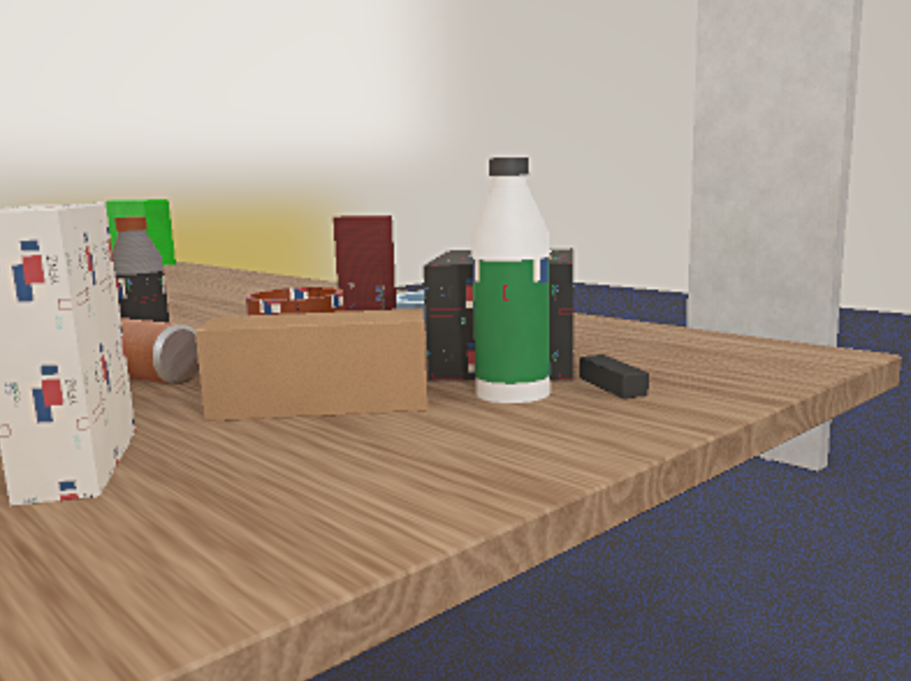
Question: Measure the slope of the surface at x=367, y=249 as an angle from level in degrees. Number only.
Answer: 90

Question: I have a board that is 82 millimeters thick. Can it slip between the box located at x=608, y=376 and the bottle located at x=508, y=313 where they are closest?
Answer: No.

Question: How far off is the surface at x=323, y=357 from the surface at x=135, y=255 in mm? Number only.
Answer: 350

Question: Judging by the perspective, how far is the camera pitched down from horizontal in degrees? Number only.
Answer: 11

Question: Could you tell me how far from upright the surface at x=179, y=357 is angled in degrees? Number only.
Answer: 0

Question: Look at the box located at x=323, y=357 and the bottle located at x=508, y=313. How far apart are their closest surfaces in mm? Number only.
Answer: 39

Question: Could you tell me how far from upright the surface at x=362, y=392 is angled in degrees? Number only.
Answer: 0

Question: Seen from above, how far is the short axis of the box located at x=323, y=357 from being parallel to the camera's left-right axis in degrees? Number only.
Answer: 88

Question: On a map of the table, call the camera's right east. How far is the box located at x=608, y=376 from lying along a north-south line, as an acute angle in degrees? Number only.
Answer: 17

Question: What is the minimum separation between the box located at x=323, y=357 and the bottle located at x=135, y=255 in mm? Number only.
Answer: 246

